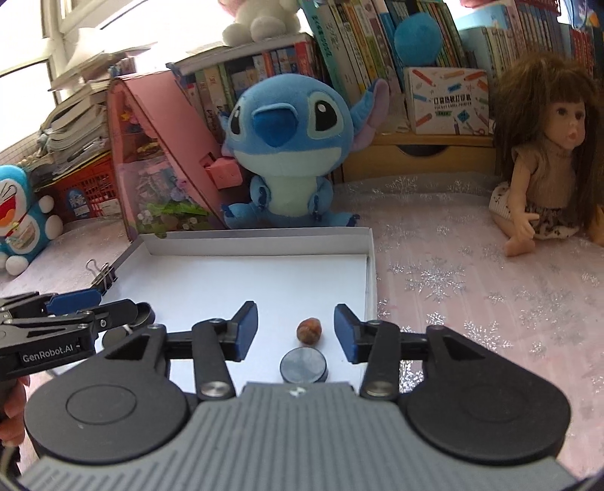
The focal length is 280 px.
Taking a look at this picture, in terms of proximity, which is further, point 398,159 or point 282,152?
point 398,159

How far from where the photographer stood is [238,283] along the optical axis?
27.9 centimetres

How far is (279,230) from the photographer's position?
0.294 metres

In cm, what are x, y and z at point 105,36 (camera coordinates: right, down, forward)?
(-40.4, -42.5, 35.8)

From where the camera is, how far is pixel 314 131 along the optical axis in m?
0.265

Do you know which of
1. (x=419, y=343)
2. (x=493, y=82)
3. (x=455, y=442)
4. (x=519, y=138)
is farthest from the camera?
(x=493, y=82)

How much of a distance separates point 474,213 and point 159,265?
1.339 feet

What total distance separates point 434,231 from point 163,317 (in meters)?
0.308

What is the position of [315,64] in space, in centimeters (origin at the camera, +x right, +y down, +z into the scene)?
(2.3, -24.1, 33.2)

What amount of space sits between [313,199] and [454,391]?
0.269m

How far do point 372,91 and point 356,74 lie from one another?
0.093 metres

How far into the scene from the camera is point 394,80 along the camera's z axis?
354 mm

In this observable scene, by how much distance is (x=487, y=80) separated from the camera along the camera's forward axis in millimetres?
281

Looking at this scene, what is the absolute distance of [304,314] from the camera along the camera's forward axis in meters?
0.233

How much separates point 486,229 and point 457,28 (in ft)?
1.031

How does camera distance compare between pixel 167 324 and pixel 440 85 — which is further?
pixel 440 85

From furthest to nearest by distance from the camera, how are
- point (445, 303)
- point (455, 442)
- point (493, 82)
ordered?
1. point (493, 82)
2. point (445, 303)
3. point (455, 442)

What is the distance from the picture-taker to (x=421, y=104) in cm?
32.0

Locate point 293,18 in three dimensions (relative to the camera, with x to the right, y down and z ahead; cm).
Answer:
(-1.0, -35.3, 34.5)

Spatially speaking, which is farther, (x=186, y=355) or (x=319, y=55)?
(x=319, y=55)

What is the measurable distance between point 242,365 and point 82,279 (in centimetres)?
31.5

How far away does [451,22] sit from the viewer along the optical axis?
0.915 ft

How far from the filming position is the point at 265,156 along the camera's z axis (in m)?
0.282
